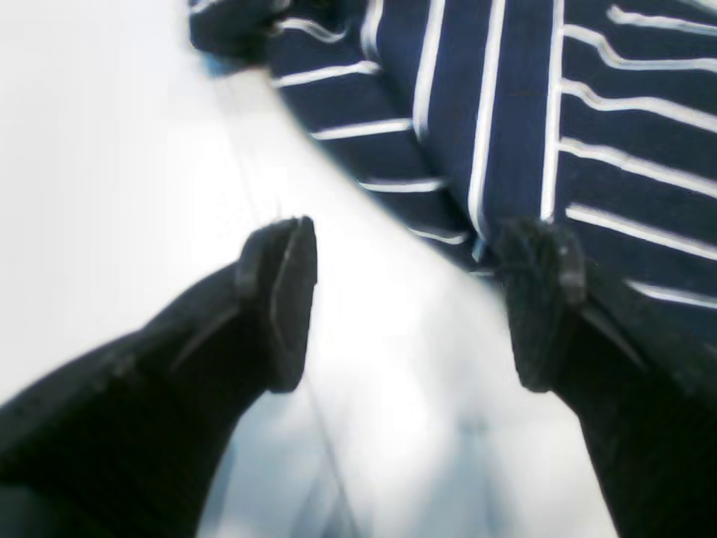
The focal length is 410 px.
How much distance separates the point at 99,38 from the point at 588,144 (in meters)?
0.28

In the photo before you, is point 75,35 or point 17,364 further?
point 75,35

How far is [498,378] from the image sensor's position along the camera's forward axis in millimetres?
180

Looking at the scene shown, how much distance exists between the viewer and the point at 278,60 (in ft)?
0.76

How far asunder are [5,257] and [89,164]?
5.3 centimetres

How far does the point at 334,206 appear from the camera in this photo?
0.21 m

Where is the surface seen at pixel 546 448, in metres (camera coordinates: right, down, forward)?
(0.083, 0.080, 0.170)

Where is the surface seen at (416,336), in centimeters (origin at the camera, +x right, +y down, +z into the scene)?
(2.7, 3.1, 18.5)

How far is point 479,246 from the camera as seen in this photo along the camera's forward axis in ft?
0.64

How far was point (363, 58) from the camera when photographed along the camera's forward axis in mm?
230

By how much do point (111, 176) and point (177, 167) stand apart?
2.9cm

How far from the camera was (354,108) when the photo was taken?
0.720 ft

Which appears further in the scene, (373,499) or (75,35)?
(75,35)

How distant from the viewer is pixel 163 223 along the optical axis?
0.652ft

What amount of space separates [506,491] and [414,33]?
0.23 metres

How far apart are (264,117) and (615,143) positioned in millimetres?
199

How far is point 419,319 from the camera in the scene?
18.7 cm

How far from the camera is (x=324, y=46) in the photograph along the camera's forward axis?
23.3 centimetres

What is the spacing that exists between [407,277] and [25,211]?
17.3 cm

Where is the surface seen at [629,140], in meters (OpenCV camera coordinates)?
(0.158, -0.075, 0.217)
